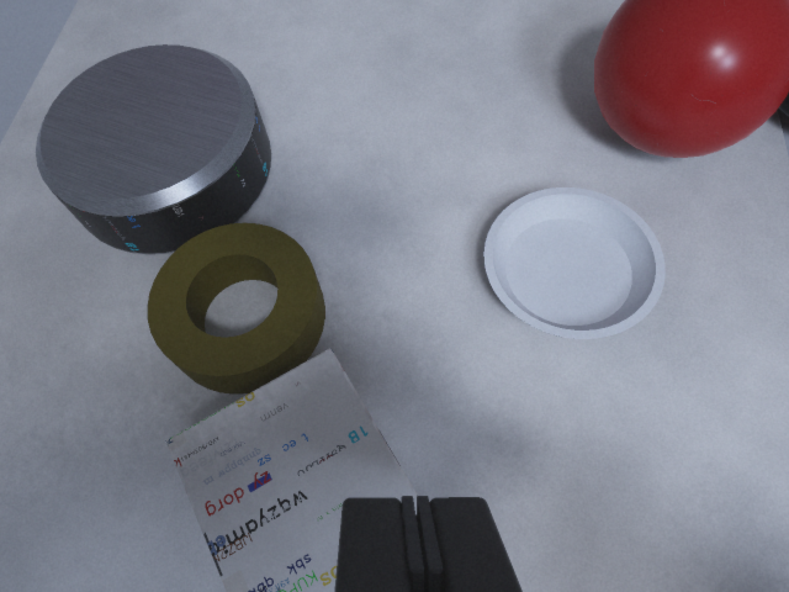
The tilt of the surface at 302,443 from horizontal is 0 deg.
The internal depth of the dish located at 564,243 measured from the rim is 0.008 metres.
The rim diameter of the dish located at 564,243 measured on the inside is 0.056 metres.
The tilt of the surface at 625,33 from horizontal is 62 deg.
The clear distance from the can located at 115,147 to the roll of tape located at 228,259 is 0.007 metres.
